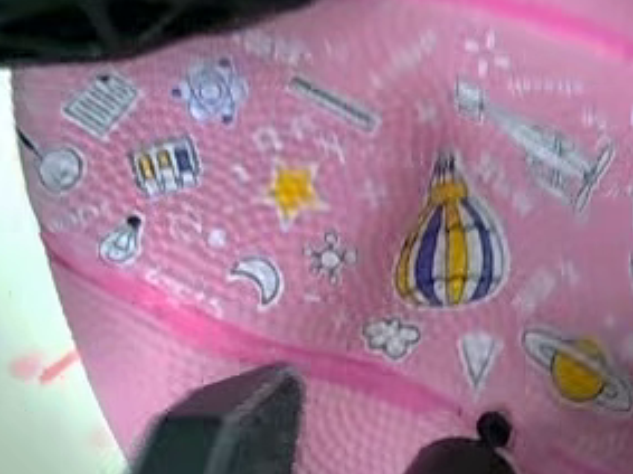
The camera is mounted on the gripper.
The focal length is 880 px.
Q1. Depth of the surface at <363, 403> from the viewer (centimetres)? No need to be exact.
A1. 14 cm.

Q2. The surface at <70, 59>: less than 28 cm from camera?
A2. Yes.

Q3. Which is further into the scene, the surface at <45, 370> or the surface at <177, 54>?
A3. The surface at <45, 370>.

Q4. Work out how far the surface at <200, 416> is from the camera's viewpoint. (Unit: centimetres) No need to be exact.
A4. 8 cm.

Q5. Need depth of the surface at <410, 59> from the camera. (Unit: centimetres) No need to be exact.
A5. 13 cm.

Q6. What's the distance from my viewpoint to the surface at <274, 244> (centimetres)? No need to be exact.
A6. 14 cm.

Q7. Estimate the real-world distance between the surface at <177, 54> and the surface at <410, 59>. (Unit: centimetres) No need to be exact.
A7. 3 cm.

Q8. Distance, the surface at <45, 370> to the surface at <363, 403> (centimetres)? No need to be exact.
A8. 14 cm.

